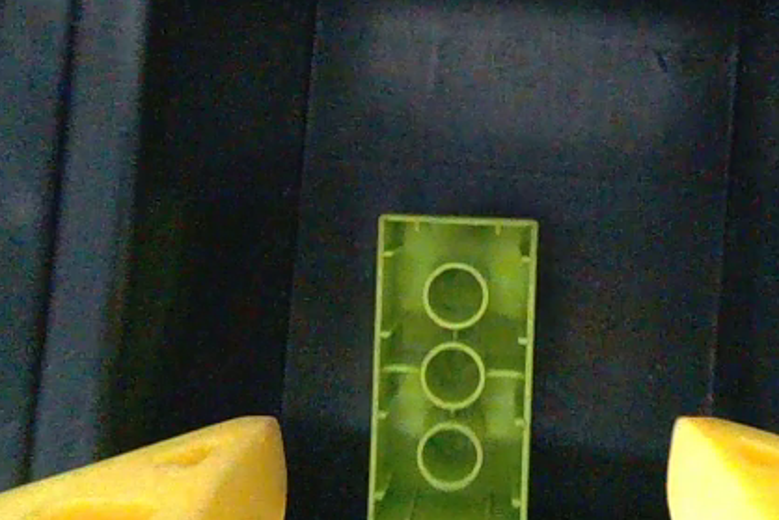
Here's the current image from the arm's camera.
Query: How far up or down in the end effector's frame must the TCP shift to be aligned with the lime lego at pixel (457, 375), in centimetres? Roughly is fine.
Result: down 3 cm
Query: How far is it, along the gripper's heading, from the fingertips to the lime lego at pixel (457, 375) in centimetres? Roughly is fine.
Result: 5 cm
